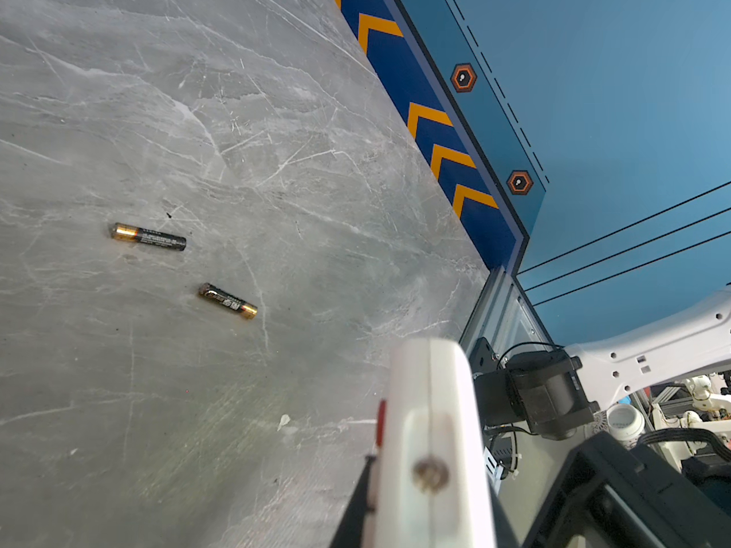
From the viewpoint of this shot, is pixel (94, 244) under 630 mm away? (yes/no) yes
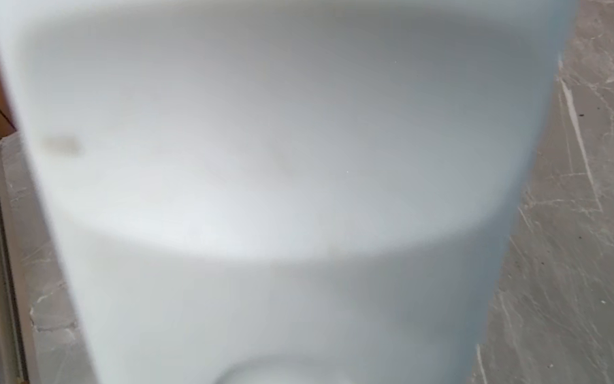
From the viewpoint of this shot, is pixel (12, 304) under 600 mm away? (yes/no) yes
